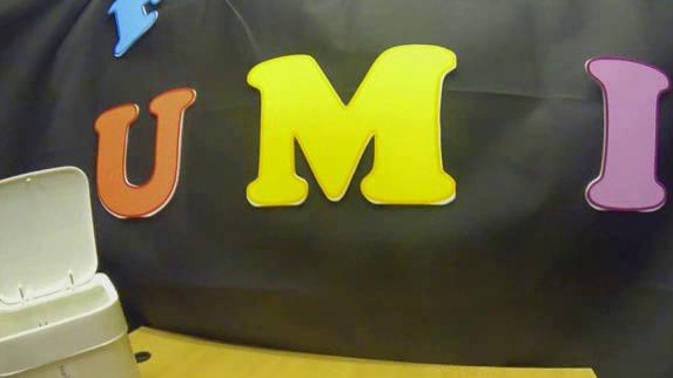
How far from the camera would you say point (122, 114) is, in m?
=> 0.794 m
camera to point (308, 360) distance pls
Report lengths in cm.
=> 67.2 cm
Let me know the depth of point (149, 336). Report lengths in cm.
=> 80.7 cm
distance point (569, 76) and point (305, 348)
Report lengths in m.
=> 0.746 m
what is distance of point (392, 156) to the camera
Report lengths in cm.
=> 59.2 cm
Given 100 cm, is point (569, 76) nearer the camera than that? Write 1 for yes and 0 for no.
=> 1
